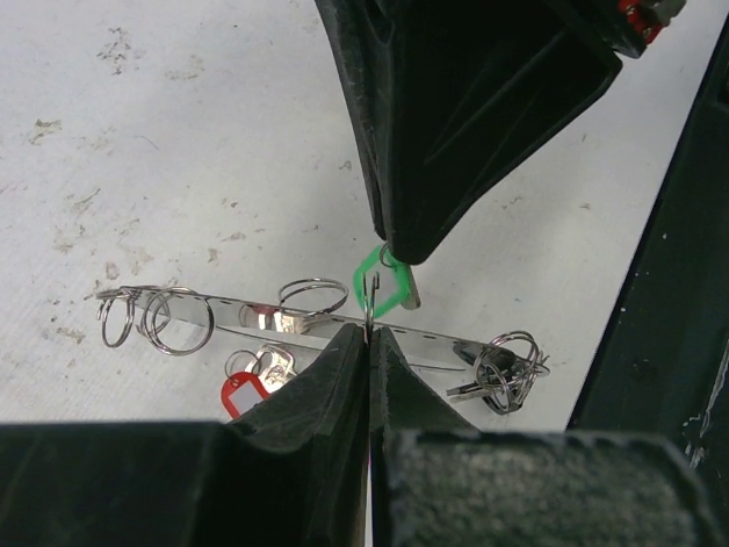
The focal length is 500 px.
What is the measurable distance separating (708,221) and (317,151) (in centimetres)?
24.7

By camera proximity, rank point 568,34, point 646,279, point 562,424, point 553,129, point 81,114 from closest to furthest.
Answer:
point 568,34 < point 553,129 < point 562,424 < point 646,279 < point 81,114

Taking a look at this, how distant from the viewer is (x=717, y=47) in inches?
13.80

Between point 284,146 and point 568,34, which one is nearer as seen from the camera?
point 568,34

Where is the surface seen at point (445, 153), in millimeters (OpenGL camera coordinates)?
(21, 31, -132)

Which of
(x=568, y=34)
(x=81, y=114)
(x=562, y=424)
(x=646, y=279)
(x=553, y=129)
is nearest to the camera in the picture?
(x=568, y=34)

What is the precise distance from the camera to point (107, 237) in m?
0.289

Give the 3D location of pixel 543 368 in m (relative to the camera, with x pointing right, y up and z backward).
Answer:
(0.097, -0.052, -0.268)

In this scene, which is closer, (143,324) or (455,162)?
(455,162)

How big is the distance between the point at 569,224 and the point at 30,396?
311 millimetres

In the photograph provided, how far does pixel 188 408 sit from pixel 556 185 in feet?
0.815

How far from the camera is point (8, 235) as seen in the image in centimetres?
28.9

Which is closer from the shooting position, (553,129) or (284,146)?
(553,129)

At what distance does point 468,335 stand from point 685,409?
12.5 centimetres

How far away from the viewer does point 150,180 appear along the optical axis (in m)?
0.302

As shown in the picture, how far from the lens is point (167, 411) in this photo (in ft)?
0.852

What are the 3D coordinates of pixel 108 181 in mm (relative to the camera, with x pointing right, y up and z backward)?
(-150, 54, -301)

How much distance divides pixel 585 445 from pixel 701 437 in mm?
293

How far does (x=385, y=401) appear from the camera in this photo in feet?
0.288

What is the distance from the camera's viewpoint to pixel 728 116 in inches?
12.90

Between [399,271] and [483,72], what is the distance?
0.067m

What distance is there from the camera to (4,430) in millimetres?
34

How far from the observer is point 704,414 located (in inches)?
10.40
